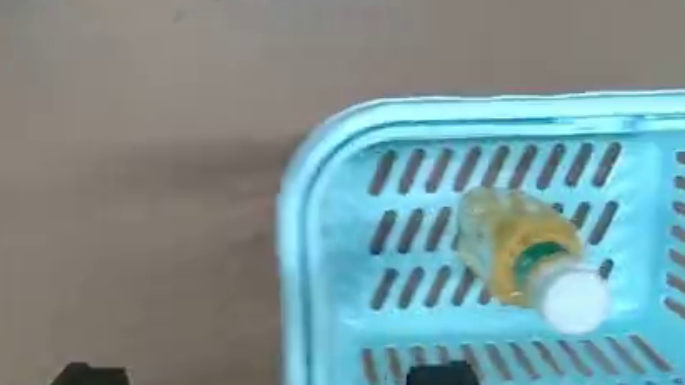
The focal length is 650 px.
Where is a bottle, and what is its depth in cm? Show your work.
Location: (524, 249)
Opposite edges: (511, 304), (556, 212)
Apparent span = sqrt((556 - 511)^2 + (304 - 212)^2) = 102 px
Real span ≈ 6.8 cm
Distance = focal length * real span / apparent span = 650 * 6.8 / 102 = 43.3 cm
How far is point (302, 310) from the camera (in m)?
0.326
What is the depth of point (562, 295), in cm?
35.2
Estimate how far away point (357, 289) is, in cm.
51.3
